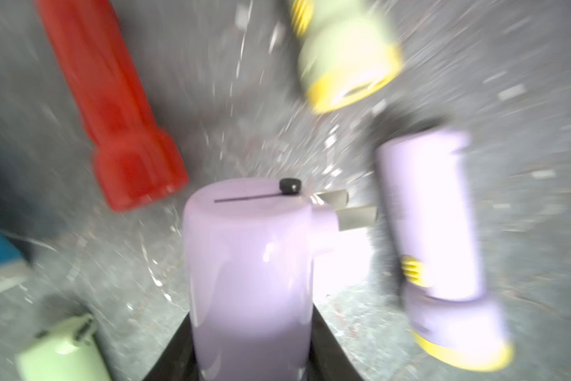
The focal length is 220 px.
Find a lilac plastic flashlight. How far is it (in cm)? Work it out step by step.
Position in the image: (453, 309)
Opposite edges: (418, 133), (467, 369)
Size in the image = √((467 − 418)² + (369 − 133)²) = 241 px
Actual size ≈ 11.9 cm
Distance from the camera = focal length × actual size / size in the image = 220 × 11.9 / 241 = 10.9 cm
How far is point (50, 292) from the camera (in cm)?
16.4
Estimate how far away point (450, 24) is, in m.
0.133
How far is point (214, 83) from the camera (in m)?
0.142
